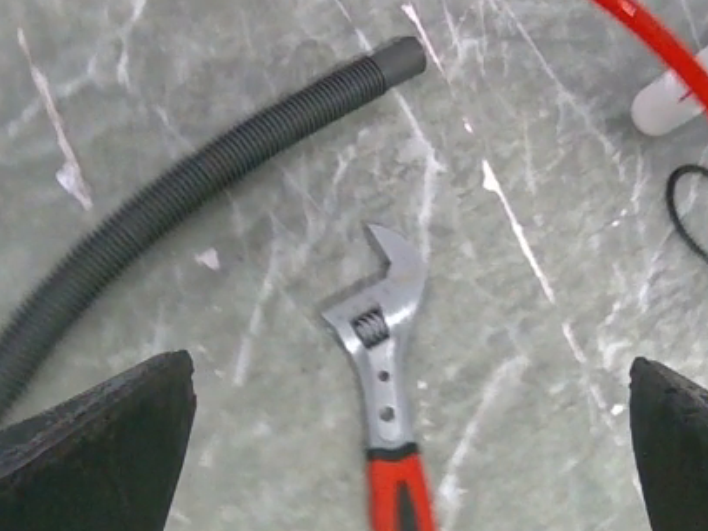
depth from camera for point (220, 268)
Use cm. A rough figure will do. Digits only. 42
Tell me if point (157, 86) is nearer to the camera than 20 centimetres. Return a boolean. false
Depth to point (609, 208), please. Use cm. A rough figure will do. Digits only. 49
